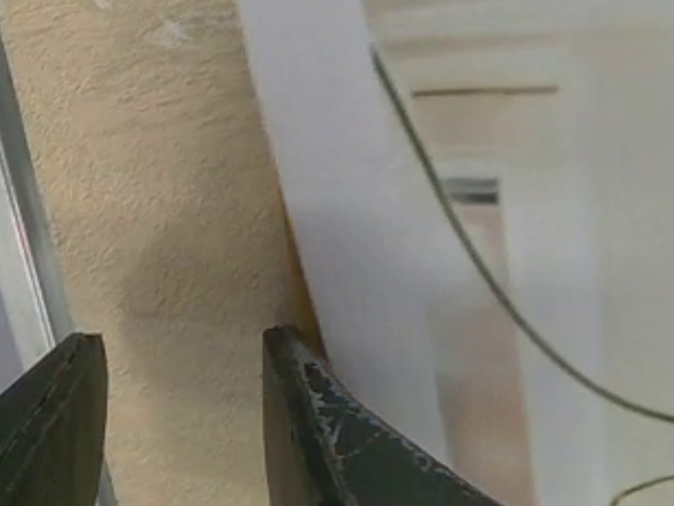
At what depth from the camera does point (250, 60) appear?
4.94 inches

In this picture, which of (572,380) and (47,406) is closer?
(47,406)

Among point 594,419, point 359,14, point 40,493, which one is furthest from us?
point 594,419

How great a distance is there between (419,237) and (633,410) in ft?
0.127

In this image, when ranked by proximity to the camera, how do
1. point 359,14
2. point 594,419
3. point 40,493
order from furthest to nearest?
1. point 594,419
2. point 359,14
3. point 40,493

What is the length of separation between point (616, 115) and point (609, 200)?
0.038ft

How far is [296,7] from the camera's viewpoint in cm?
12.1

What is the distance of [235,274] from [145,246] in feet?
0.049

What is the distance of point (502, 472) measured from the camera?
0.490 feet

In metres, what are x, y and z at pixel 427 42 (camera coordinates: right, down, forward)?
(0.011, -0.027, 0.119)

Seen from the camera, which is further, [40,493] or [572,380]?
[572,380]

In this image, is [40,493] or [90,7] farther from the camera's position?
[90,7]

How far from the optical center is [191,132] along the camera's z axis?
0.132m

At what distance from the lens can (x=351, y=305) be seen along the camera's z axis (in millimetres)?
140

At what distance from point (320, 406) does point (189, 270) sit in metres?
0.043

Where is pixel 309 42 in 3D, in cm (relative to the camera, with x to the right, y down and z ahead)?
(-0.4, -2.8, 12.3)

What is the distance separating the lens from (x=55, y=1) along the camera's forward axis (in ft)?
0.417

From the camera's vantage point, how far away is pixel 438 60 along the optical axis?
120 millimetres

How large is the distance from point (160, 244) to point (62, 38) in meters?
0.034

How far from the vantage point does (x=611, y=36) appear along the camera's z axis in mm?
113

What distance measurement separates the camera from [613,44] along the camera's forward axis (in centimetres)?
11.4

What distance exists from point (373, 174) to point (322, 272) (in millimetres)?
18

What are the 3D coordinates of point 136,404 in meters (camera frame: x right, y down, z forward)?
(-0.035, 0.026, 0.160)
